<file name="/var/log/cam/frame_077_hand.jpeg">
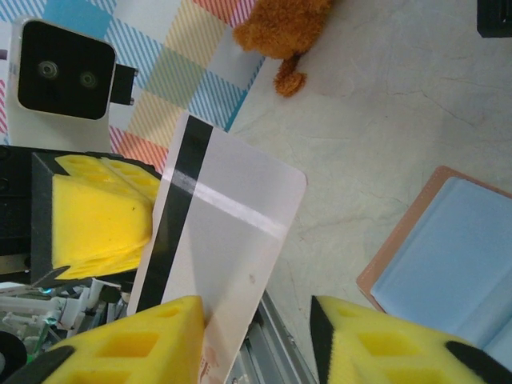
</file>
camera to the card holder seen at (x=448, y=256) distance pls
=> The camera is 0.181 meters from the card holder seen at (x=448, y=256).
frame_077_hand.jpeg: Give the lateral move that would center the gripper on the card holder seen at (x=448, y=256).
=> I'd say 0.112 meters to the right.
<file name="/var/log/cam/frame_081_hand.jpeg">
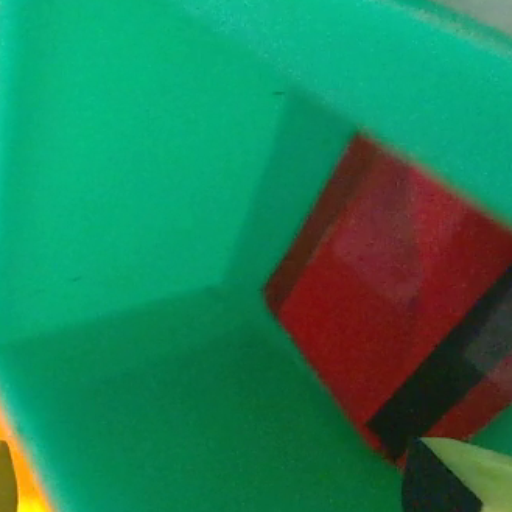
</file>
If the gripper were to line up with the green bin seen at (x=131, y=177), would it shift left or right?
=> left
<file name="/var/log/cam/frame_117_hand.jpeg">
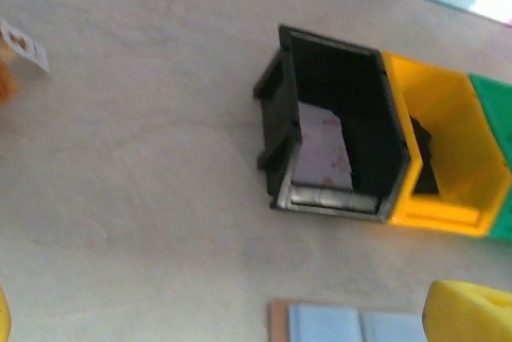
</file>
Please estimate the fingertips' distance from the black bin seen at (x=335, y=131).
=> approx 0.397 meters
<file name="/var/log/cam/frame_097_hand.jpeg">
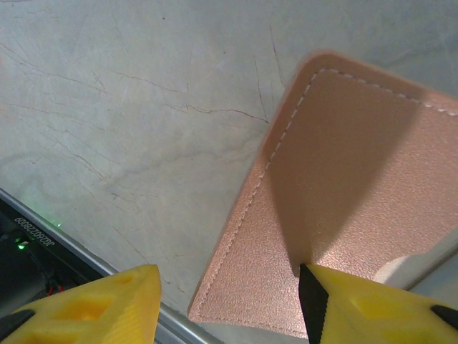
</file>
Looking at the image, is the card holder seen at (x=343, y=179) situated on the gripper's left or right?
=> Right, that's it.
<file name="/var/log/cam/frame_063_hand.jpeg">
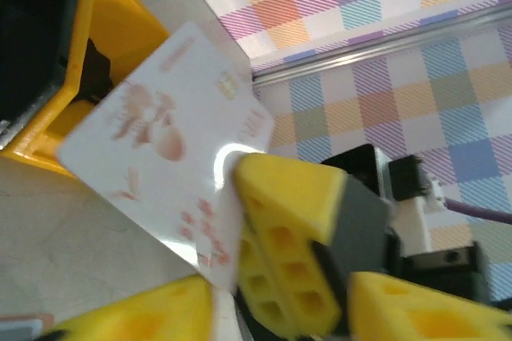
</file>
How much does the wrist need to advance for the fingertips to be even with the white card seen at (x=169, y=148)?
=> It's 0.023 meters.
